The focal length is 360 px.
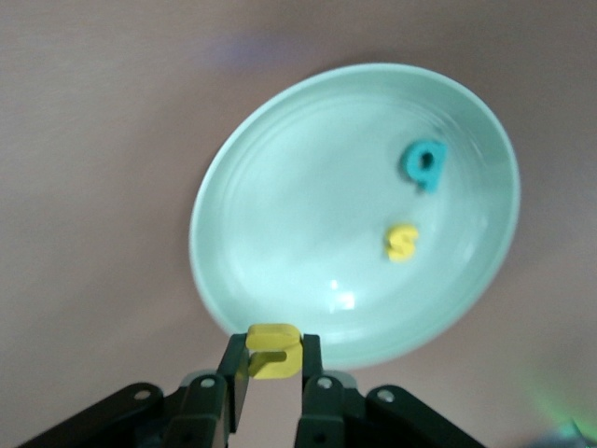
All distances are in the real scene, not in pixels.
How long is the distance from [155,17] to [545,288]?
334 mm

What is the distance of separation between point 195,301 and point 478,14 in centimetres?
23.8

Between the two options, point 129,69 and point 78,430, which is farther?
point 129,69

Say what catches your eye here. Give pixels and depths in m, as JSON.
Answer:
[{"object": "green plate", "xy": [298, 215], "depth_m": 0.222}]

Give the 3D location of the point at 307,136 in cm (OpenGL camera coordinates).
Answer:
(0.4, 4.9, -20.1)

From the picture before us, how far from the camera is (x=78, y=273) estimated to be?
0.22 metres

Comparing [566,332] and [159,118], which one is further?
[566,332]

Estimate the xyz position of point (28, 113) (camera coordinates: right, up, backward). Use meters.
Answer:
(-0.133, 0.055, -0.175)

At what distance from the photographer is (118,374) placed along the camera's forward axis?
0.847 ft

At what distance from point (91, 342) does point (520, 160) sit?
0.31 meters

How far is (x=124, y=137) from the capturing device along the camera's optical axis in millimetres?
188

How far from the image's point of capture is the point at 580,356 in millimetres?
346

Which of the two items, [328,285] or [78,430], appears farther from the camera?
[328,285]

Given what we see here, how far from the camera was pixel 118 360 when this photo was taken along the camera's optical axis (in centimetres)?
25.3

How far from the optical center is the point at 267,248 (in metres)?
0.23

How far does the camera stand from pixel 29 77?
169mm

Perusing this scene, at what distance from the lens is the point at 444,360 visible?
31.4 centimetres

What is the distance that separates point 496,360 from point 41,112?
38.6cm
